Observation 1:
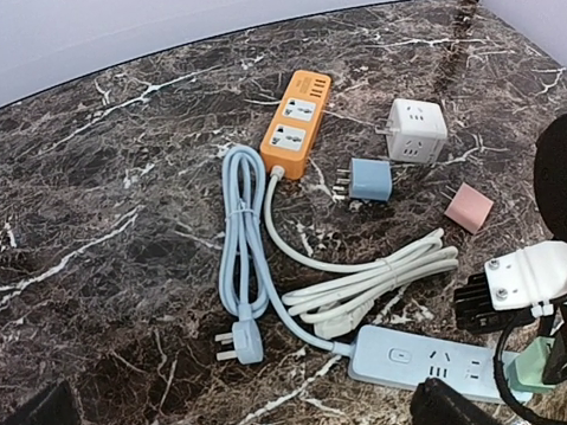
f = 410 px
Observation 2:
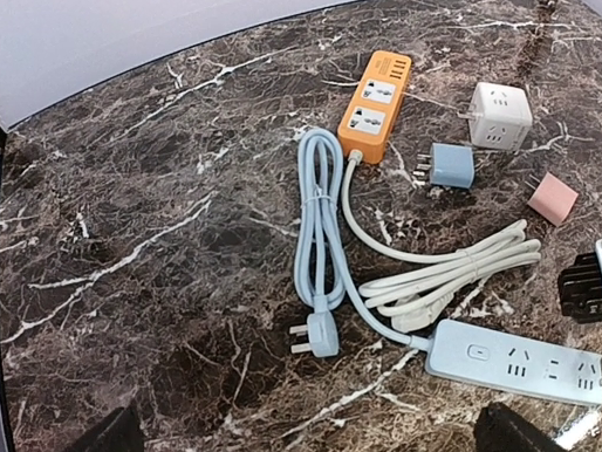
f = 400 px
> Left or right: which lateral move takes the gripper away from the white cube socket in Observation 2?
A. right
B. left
B. left
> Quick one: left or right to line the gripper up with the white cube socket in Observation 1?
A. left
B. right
B. right
